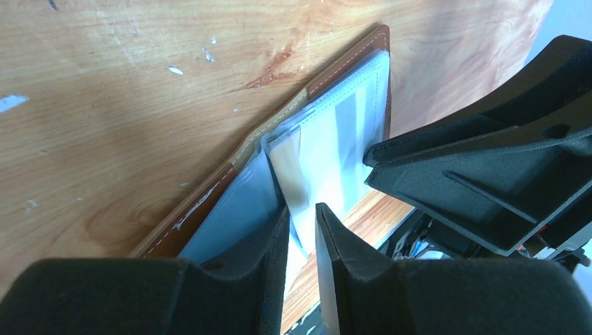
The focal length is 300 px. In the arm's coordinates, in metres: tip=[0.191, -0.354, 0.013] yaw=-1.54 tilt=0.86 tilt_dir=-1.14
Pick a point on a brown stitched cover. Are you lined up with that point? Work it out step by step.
Brown stitched cover: at (165, 241)
Where the gripper would land if lowered vertically: (293, 203)
Offset right in the picture: about -0.062 m
Offset up in the picture: about 0.017 m (measured in the arm's xy plane; from this camera angle, the point appears below the landing spot)
Picture right, in the arm's axes = (cos(yaw), sin(yaw)) = (cos(-1.54), sin(-1.54)) = (0.031, -1.000)
Picture up, in the arm's axes = (-sin(yaw), cos(yaw)) = (1.000, 0.031)
Move = offset right * picture right + offset up * picture up = -0.062 * (0.031, -1.000) + 0.017 * (1.000, 0.031) = (0.015, 0.063) m
Goal = tip + move = (0.191, -0.354) + (0.015, 0.063) = (0.206, -0.291) m
Length of the move = sqrt(0.015^2 + 0.063^2) = 0.065 m
Lined up (within 0.02 m)? 0.065 >= 0.02, so no
